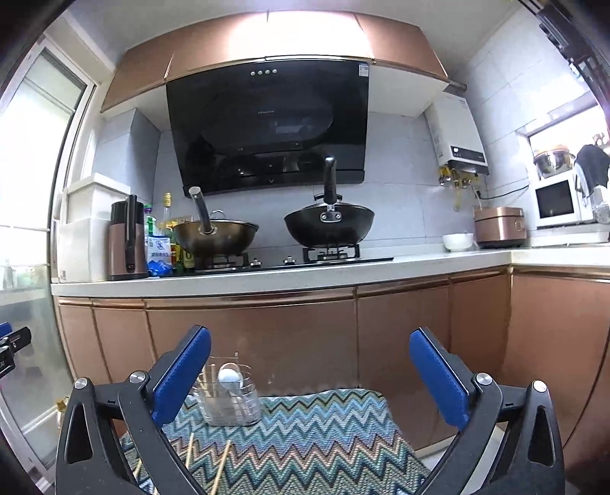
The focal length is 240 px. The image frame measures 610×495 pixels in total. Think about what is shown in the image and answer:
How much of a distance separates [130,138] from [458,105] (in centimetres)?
189.4

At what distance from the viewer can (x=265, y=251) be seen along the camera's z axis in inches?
44.47

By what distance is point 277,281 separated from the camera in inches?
21.54

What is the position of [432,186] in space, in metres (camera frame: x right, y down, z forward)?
(0.706, -0.426, 1.182)

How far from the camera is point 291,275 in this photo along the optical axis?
1.799ft

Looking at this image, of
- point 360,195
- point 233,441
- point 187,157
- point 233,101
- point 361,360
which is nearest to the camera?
point 233,441

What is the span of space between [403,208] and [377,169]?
0.826ft

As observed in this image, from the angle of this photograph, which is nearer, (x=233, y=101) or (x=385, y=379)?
(x=385, y=379)

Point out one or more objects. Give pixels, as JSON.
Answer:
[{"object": "clear utensil holder", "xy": [228, 399]}]

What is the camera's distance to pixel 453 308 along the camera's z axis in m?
0.60

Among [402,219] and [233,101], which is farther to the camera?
[402,219]

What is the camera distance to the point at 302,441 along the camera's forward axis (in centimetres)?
37.4

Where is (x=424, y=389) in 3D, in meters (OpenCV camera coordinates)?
(0.361, 0.410, 0.595)

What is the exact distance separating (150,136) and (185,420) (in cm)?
135.5

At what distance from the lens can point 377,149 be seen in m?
1.16

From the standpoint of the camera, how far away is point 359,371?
0.58 metres

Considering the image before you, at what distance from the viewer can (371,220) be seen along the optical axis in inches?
30.66

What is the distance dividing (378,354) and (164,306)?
1.923ft
